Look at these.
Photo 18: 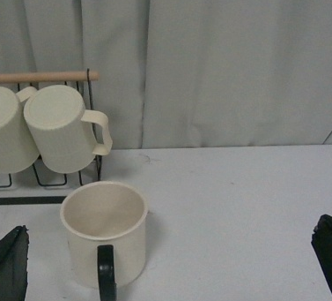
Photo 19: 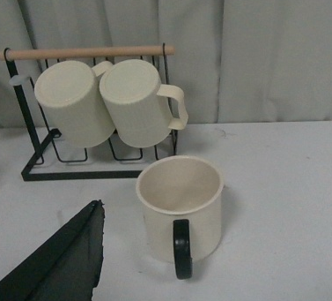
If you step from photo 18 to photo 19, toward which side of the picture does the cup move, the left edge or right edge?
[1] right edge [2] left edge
1

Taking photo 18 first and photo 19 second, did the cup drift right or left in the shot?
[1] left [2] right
2

